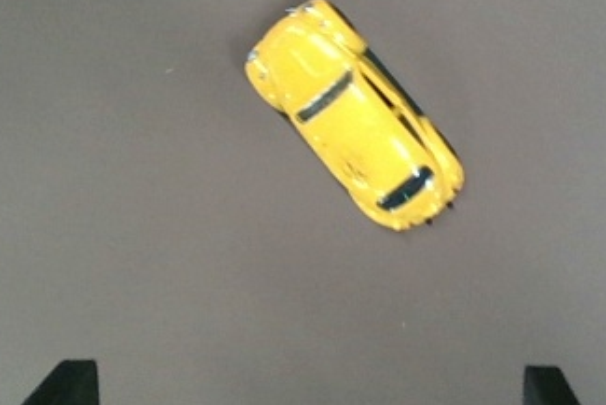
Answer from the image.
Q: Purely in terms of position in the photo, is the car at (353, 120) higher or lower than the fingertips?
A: higher
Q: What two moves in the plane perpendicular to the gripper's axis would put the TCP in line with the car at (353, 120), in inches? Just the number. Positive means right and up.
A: 0.3, 1.7
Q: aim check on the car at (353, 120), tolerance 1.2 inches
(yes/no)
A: no
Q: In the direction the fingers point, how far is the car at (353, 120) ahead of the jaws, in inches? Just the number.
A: 4.9
